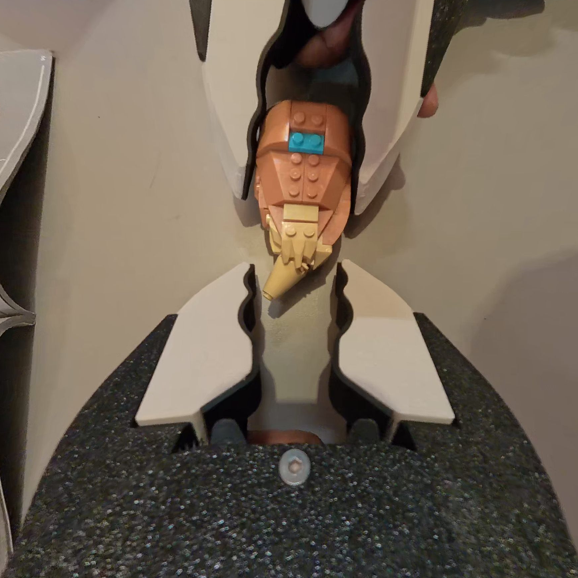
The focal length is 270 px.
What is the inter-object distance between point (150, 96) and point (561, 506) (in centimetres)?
33.2

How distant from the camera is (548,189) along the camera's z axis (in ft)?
0.55

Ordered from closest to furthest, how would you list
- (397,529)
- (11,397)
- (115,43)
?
(397,529), (11,397), (115,43)

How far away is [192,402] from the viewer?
0.218 feet

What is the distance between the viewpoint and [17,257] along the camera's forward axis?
0.16 metres

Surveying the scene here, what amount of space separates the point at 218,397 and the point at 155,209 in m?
0.14

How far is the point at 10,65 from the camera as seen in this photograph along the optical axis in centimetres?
17.8

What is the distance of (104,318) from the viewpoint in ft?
0.49

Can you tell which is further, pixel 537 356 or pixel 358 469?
pixel 537 356

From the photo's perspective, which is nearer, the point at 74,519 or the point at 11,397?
the point at 74,519

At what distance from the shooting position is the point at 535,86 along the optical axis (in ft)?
0.60

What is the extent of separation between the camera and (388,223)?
0.533 feet

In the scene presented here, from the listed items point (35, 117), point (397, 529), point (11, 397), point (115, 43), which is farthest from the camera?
point (115, 43)

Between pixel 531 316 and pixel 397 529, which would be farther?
pixel 531 316

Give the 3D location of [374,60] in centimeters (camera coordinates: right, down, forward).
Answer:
(3.4, -9.1, 10.4)

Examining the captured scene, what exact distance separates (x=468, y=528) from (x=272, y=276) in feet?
0.33

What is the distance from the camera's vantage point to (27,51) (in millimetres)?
181

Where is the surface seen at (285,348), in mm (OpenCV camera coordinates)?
(-1, 32, 147)

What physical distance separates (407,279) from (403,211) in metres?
0.04

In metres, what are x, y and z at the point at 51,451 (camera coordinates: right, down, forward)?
(-0.115, 0.079, 0.137)

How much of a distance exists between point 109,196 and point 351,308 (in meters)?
0.16

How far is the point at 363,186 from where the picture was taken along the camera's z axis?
0.13 m

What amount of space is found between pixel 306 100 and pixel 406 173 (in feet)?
0.28
